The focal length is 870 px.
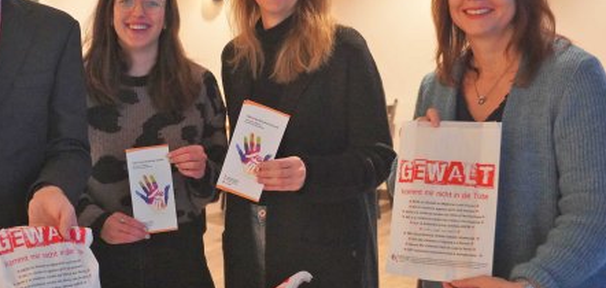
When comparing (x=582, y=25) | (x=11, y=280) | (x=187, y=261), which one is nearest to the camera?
(x=11, y=280)

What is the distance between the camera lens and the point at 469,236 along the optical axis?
1636mm

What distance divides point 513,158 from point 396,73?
6488 millimetres

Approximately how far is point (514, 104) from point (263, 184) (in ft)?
2.12

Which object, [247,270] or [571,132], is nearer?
[571,132]

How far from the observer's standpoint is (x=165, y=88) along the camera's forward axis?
7.30 ft

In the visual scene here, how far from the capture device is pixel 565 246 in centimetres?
161

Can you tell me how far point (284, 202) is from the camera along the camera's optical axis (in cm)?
222

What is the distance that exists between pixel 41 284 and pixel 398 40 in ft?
22.2

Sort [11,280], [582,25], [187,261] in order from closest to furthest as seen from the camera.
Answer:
[11,280]
[187,261]
[582,25]

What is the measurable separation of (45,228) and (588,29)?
6510 mm

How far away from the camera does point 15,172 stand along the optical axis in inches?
69.4

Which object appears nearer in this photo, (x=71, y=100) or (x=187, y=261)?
(x=71, y=100)

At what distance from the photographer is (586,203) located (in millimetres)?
1626

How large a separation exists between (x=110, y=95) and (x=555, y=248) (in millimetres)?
1156

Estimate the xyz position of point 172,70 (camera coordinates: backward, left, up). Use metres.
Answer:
(-2.25, 0.34, 0.19)

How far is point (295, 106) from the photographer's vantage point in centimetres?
223

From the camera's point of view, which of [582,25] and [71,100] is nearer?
[71,100]

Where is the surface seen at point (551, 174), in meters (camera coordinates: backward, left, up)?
(-1.69, -0.47, -0.06)

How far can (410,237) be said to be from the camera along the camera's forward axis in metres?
1.67

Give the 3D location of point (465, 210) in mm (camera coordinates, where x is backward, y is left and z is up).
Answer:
(-1653, -301, -124)

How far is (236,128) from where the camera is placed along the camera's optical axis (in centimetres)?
209

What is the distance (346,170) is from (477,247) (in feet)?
1.93
